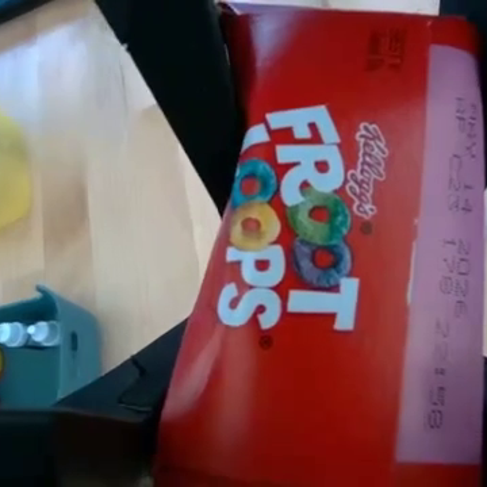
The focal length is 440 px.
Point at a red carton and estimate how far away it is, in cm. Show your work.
Pixel: (323, 398)
Opposite edges: (214, 246), (482, 253)
Span in pixels = √((482 − 214)² + (253 − 246)²) = 268 px
Actual span ≈ 3.6 cm
Distance from the camera = focal length × actual span / span in pixels = 440 × 3.6 / 268 = 5.9 cm
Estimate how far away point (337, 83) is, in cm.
6.0
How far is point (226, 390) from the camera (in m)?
0.06
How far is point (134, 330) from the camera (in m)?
0.34
